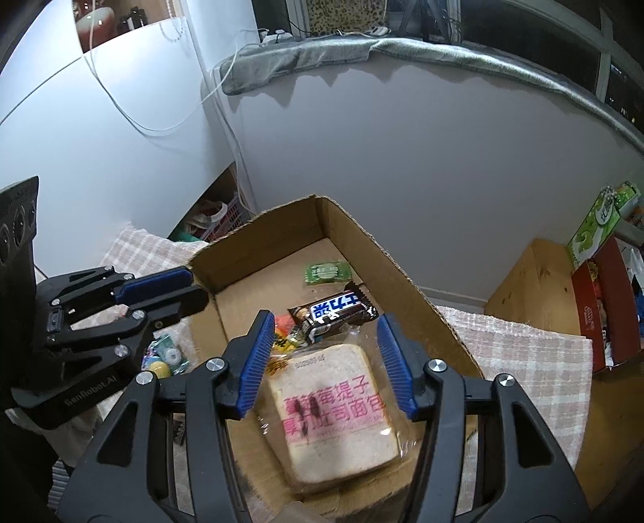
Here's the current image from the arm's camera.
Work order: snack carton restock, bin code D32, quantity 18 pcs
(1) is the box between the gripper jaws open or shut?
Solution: open at the top
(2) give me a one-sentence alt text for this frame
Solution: Black gripper jaws with blue pads reach over an open cardboard box of packaged snacks on a checked cloth.
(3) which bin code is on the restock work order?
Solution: The bin code is D32.
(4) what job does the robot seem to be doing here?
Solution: It seems to be packing or picking packaged snacks at a cardboard box.
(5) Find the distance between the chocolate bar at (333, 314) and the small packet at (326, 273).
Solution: My estimate is 62 mm.
